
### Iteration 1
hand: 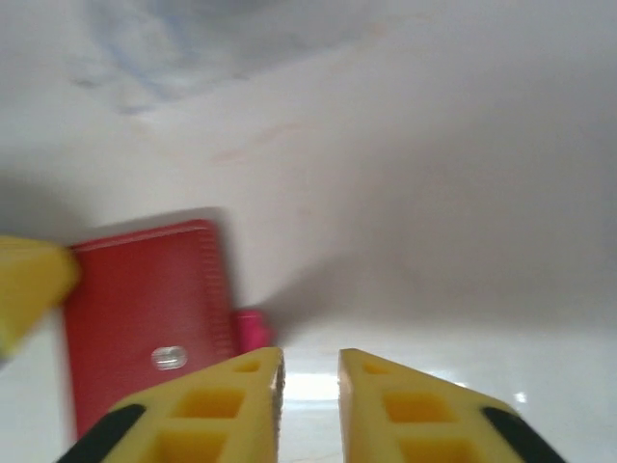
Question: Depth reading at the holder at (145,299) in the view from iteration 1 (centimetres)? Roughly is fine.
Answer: 16 cm.


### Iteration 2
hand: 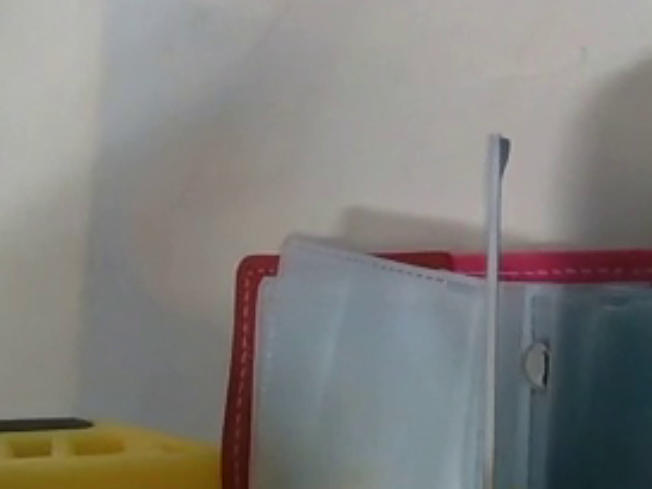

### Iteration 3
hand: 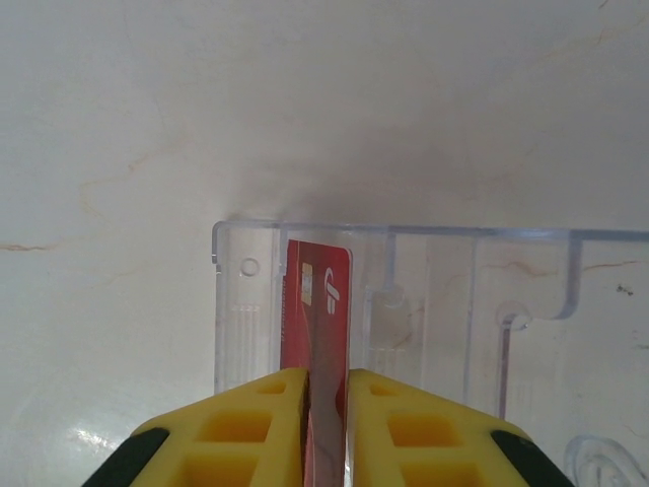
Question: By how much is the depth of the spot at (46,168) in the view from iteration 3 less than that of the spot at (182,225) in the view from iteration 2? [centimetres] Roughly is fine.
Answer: 9 cm.

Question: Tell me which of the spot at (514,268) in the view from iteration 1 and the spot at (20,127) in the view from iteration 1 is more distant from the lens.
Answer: The spot at (20,127) in the view from iteration 1.

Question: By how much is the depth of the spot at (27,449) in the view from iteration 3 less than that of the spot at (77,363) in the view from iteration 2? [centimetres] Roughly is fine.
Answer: 15 cm.

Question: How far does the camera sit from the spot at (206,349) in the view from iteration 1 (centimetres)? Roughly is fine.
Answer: 15 cm.

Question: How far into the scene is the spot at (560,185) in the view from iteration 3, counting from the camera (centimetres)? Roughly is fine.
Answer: 15 cm.

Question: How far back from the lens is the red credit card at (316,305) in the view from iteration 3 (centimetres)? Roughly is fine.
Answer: 10 cm.

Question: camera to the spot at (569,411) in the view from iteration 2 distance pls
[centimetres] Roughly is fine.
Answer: 12 cm.

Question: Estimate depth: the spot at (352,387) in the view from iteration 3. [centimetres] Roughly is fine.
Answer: 8 cm.

